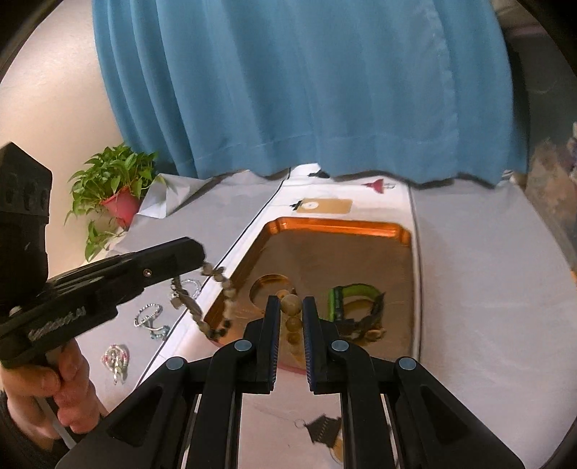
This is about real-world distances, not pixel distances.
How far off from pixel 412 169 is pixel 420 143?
62 mm

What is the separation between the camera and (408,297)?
24.6 cm

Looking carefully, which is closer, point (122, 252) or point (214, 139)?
point (122, 252)

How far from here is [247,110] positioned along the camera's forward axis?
488 millimetres

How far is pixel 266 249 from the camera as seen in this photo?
1.268ft

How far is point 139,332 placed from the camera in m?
0.288

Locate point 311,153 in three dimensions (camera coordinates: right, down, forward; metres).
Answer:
(0.060, -0.249, 0.576)

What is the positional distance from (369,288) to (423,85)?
1.241ft

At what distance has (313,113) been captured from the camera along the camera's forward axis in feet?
1.470

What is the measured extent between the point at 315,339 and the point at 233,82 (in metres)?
0.609

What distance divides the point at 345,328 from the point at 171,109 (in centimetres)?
75.7

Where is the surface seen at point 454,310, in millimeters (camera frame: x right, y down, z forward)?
(202, 81, 207)

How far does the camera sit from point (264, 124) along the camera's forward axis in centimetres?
51.0

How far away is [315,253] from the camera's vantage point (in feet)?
1.157

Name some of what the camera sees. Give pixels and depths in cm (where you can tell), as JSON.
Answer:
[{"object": "pink trinket", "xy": [115, 357], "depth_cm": 24.8}, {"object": "copper tray", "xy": [338, 226], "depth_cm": 37.8}, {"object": "potted plant", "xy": [115, 195]}, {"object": "green bracelet", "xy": [351, 299]}, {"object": "gold bangle", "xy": [272, 289]}]

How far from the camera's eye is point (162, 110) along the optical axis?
0.532 metres

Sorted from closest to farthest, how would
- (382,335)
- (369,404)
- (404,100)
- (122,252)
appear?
(369,404), (382,335), (404,100), (122,252)

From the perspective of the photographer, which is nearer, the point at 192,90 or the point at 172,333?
the point at 172,333
